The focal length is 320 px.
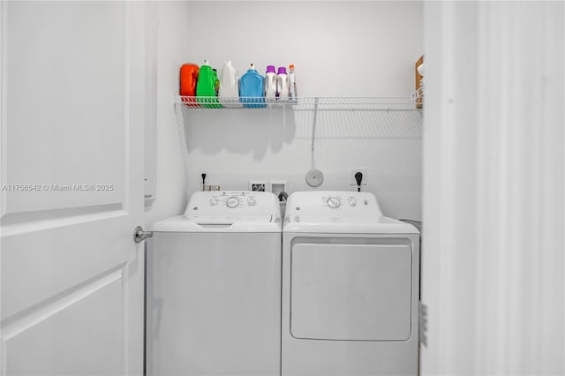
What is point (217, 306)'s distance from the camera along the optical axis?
4.86ft

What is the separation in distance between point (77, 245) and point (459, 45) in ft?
2.98

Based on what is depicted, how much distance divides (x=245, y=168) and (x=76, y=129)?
4.56 ft

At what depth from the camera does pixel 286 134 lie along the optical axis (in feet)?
7.14

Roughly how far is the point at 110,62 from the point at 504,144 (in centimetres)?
102

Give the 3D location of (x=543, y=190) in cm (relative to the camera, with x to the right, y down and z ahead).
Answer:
(30, 0, 37)

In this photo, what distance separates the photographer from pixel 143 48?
1.15m

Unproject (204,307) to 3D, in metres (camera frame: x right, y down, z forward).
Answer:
(-0.36, 0.56, 1.48)

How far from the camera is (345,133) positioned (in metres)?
2.16

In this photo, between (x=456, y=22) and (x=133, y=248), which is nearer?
(x=456, y=22)

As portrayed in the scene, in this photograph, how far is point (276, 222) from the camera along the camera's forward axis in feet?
5.41

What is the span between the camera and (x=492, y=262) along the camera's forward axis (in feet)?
1.22

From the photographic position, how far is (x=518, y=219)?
0.37 meters

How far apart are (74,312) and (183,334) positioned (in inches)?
29.8

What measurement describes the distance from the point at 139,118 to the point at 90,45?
298mm

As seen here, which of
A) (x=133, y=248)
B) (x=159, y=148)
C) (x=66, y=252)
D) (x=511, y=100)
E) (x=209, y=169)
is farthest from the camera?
(x=209, y=169)

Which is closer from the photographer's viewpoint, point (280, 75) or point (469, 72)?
point (469, 72)

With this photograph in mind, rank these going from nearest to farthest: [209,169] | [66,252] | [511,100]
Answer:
[511,100], [66,252], [209,169]

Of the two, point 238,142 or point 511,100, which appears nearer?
point 511,100

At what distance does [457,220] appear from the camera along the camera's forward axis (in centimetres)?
38

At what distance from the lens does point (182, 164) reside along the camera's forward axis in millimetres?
2072

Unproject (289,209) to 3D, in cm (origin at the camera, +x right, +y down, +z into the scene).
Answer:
(4, 13, 188)

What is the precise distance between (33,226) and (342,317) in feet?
4.08
